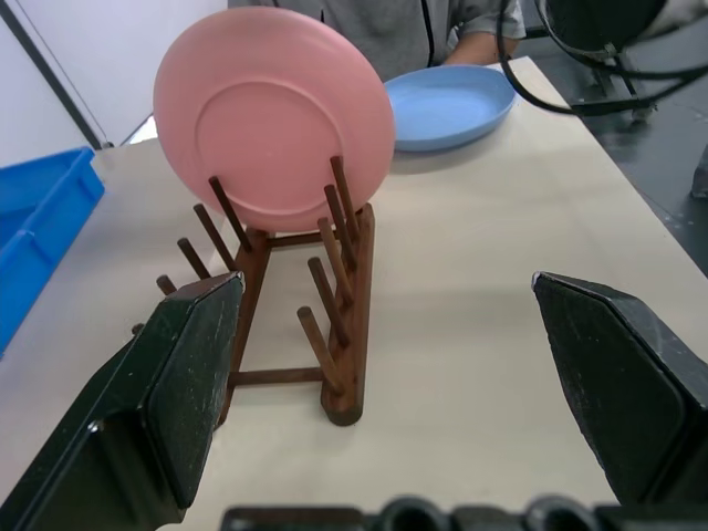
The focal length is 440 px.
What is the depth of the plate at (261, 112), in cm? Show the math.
Real size ≈ 17.7 cm
Edge pixels: (161, 62), (385, 174)
Apparent size = √((385 - 161)² + (174 - 62)²) = 250 px
Distance from the camera = focal length × real size / apparent size = 440 × 17.7 / 250 = 31.2 cm
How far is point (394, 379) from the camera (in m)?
0.276
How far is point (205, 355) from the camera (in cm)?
7.8
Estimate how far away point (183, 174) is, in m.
0.351
